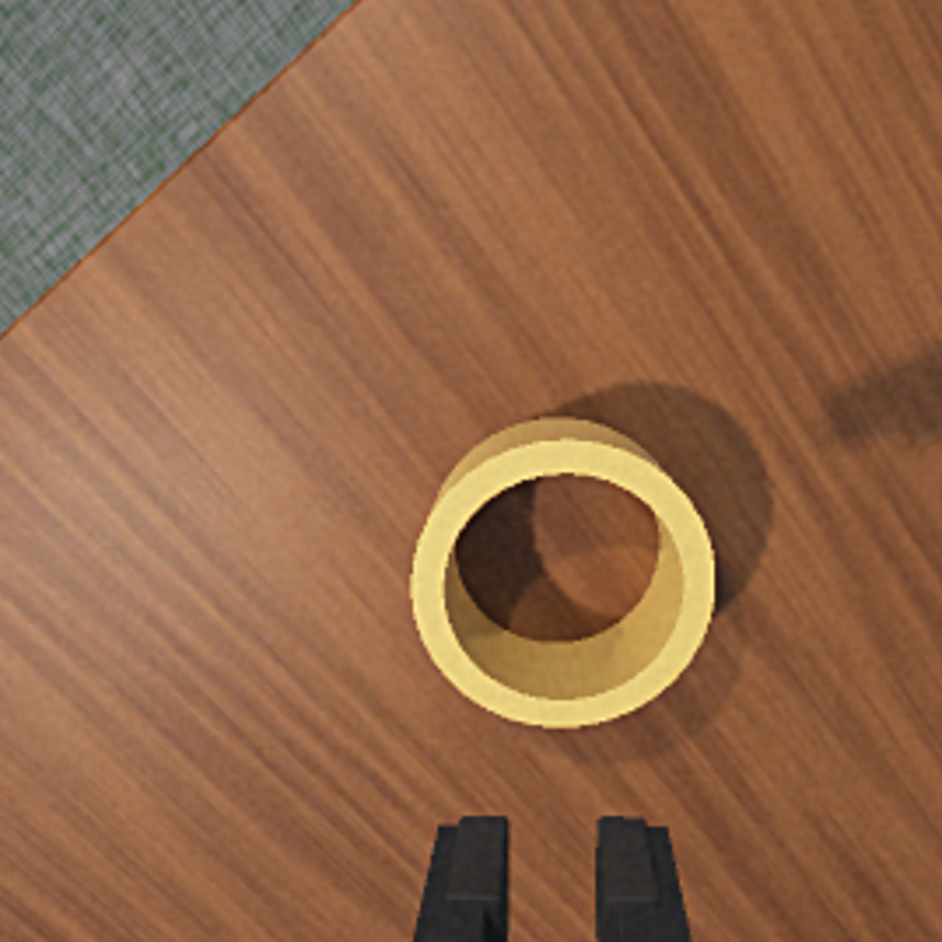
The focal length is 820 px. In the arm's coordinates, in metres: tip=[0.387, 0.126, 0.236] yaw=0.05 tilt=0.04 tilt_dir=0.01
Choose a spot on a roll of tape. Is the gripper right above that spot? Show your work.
Roll of tape: at (586, 663)
Going straight down, the gripper lands at: (534, 542)
Error right in the picture ~ 0.018 m
Error up in the picture ~ -0.039 m
Picture right, in the arm's axes = (cos(yaw), sin(yaw)) = (cos(0.05), sin(0.05)) = (0.999, 0.050)
Picture up, in the arm's axes = (-sin(yaw), cos(yaw)) = (-0.050, 0.999)
Move = error right * picture right + error up * picture up = 0.018 * (0.999, 0.050) + (-0.039) * (-0.050, 0.999) = (0.020, -0.038) m
Target = tip + move = (0.387, 0.126) + (0.020, -0.038) = (0.407, 0.088) m
Distance to move = sqrt(0.020**2 + (-0.038)**2) = 0.043 m
Lined up (within 0.02 m)? 0.043 >= 0.02, so no
